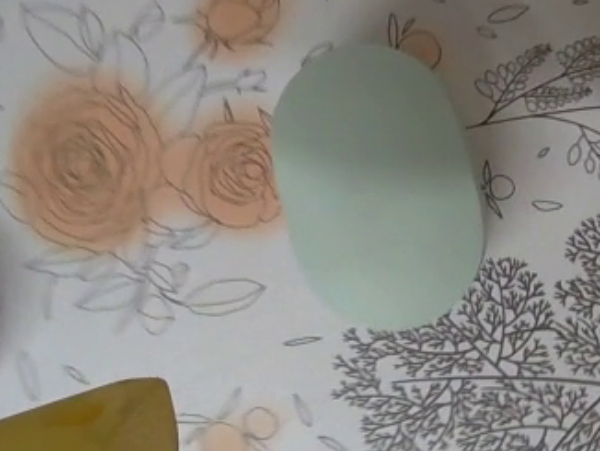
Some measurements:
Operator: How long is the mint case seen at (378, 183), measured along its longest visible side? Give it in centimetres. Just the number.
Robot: 5.8
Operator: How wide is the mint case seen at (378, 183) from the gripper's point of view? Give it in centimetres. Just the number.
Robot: 4.0
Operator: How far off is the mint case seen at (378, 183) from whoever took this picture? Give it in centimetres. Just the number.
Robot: 14.5
